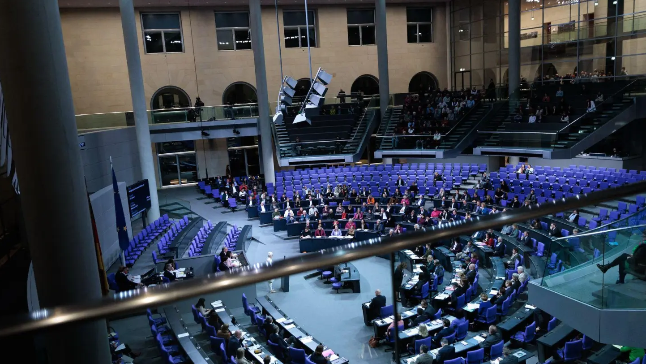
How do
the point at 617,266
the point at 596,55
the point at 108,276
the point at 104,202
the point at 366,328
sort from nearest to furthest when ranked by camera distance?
1. the point at 366,328
2. the point at 617,266
3. the point at 108,276
4. the point at 104,202
5. the point at 596,55

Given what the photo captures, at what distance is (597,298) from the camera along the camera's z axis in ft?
17.3

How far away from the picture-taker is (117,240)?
55.7 ft

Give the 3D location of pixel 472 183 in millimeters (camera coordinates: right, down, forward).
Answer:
(6673, 47, 21086)

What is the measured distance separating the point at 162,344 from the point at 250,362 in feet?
5.09

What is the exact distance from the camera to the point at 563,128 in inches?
731

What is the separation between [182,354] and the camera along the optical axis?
292 inches

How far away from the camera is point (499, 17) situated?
2725 cm

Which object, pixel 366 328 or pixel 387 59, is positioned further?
pixel 387 59

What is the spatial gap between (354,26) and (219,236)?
58.2 ft

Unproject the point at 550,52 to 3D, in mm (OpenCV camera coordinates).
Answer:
(12211, -6923, 25065)

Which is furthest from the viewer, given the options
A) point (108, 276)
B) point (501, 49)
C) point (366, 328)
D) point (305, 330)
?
point (501, 49)

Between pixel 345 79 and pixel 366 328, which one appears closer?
pixel 366 328

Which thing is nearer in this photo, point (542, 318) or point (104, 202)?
point (542, 318)

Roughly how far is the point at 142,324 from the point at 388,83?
26.0 metres

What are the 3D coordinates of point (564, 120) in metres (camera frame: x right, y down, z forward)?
(10.03, -2.56, 19.48)

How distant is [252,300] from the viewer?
5982 mm

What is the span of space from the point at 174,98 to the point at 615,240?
26.5m

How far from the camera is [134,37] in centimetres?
1832

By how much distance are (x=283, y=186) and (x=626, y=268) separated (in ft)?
59.4

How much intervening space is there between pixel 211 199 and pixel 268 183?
10.7ft

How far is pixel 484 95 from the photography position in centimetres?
2473

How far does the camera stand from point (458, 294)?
10.2 m
